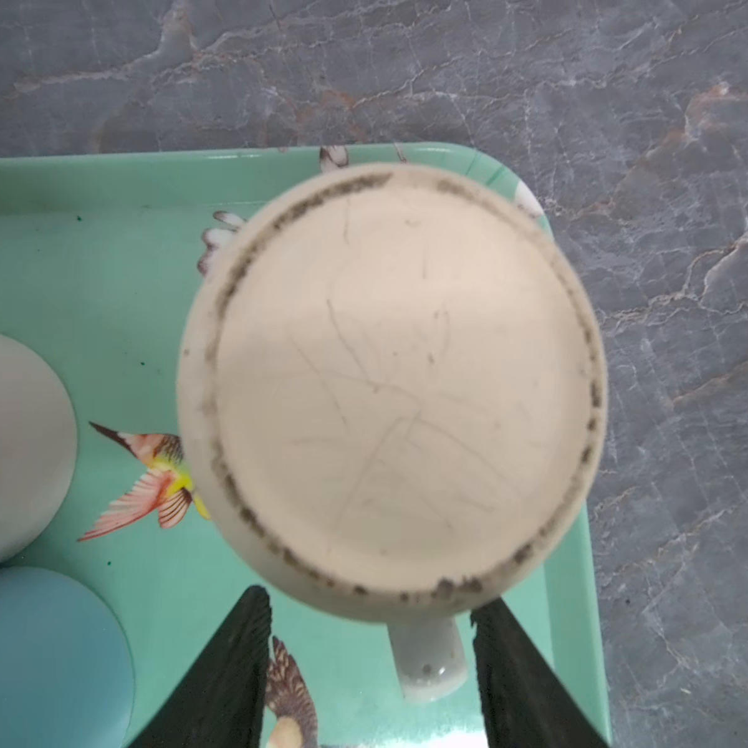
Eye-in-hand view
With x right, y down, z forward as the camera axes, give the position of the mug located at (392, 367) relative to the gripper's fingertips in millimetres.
(4, -51, -26)
